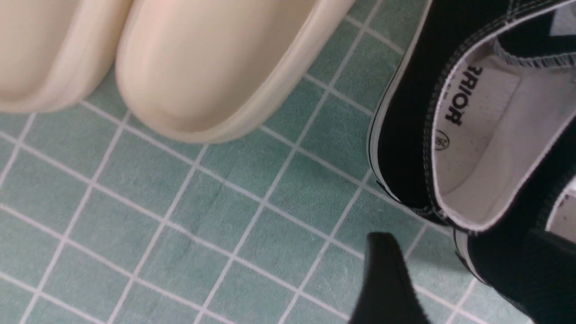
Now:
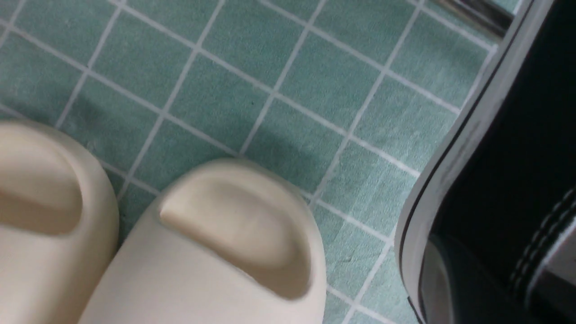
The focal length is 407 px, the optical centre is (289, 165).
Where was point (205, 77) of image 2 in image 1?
out of view
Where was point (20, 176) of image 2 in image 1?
out of view
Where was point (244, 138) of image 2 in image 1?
out of view
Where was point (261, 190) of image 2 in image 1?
out of view
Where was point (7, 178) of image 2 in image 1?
out of view
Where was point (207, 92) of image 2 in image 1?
out of view
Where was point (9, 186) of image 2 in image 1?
out of view
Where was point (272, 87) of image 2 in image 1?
out of view
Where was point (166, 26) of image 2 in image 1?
out of view
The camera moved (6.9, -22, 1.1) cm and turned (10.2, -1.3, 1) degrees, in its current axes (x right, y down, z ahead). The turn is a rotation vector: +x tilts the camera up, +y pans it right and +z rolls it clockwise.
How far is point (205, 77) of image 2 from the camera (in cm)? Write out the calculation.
Match in image 1: out of view, so can't triangulate
Depth ≈ 22.0 cm
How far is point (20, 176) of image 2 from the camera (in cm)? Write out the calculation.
Match in image 1: out of view, so can't triangulate
Depth ≈ 21.1 cm
